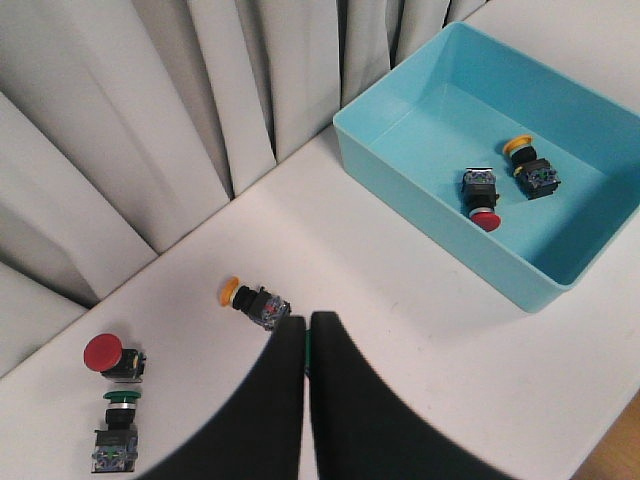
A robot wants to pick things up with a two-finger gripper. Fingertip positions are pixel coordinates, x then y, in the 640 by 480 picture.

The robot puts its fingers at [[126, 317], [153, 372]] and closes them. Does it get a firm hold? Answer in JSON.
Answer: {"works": false, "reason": "slips"}

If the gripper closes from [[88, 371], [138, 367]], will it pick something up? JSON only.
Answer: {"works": true}

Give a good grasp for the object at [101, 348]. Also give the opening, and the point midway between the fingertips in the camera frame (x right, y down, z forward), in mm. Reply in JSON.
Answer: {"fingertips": [[97, 385], [131, 333]], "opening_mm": 59, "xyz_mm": [-215, 148, 518]}

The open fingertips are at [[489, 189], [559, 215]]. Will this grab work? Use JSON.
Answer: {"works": false, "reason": "slips"}

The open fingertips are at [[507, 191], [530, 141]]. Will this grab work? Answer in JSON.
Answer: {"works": false, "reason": "blocked"}

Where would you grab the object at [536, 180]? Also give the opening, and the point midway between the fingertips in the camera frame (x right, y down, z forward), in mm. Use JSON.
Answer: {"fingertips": [[499, 168], [568, 193]], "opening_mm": 86, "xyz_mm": [268, -47, 621]}

